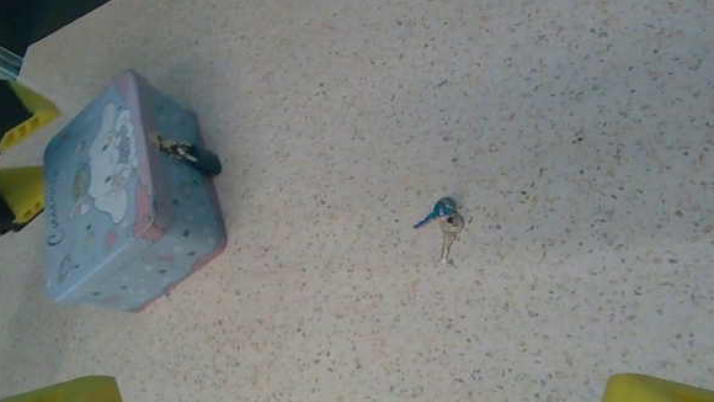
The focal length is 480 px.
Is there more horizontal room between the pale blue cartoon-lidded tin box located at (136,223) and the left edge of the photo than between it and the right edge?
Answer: no
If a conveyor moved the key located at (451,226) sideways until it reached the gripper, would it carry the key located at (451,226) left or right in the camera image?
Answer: left
